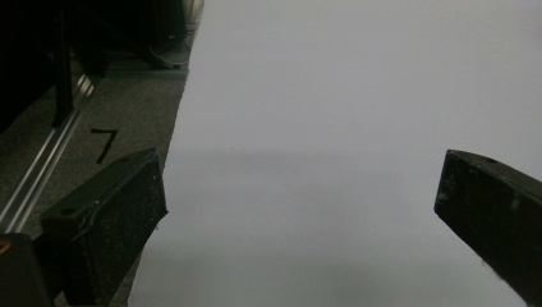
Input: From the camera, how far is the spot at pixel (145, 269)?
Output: approximately 14.0cm
